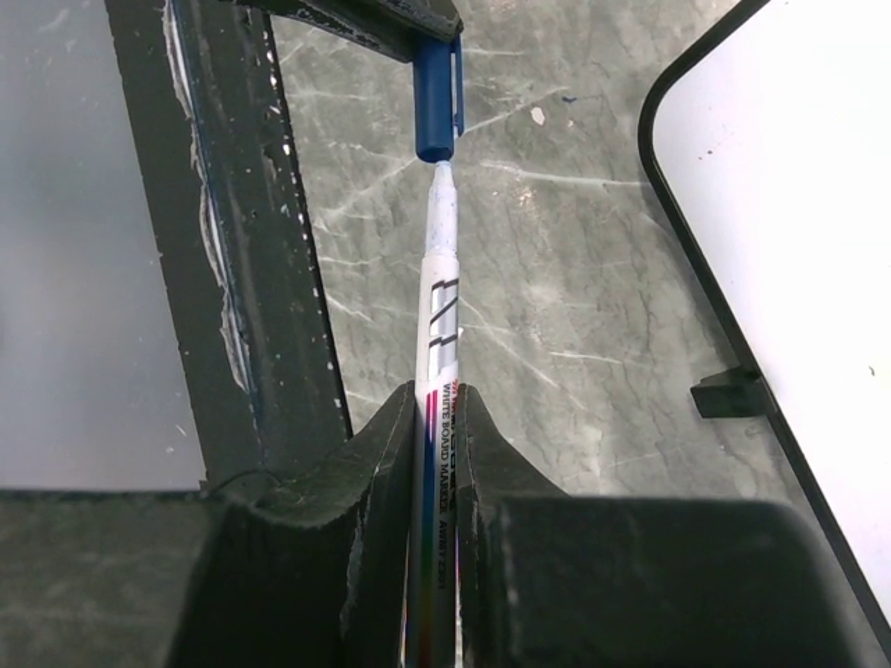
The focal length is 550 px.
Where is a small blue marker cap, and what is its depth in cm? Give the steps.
Pixel: (437, 80)
Opposite edges: (438, 41), (438, 160)
Span in the image = 160 - 41 = 119 px
Physical span ~ 3.4 cm
Depth = focal length * physical span / span in the image = 550 * 3.4 / 119 = 15.7 cm
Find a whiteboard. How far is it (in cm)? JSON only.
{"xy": [771, 139], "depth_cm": 16.4}
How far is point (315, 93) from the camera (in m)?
0.288
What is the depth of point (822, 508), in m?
0.187
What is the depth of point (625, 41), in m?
0.222
